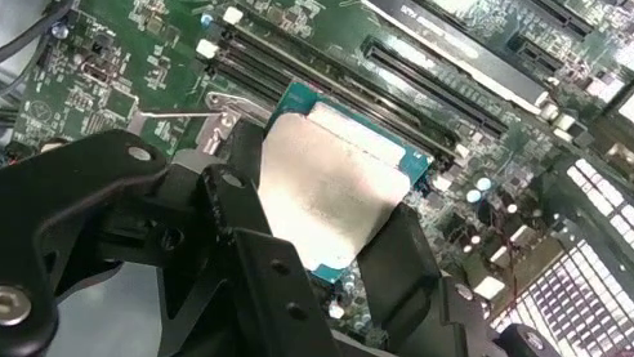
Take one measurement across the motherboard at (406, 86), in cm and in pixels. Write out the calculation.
True span ~ 33.0 cm
Edges: (28, 86), (625, 86)
Span in the image = 625 - 28 = 597 px
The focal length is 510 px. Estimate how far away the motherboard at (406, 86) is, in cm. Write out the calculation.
Distance from the camera = focal length * true span / span in the image = 510 * 33.0 / 597 = 28.2 cm
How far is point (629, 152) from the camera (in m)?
0.242
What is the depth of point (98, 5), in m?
0.264
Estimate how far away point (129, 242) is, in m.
0.104
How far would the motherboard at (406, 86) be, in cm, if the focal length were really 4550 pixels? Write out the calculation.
Distance from the camera = focal length * true span / span in the image = 4550 * 33.0 / 597 = 251.5 cm
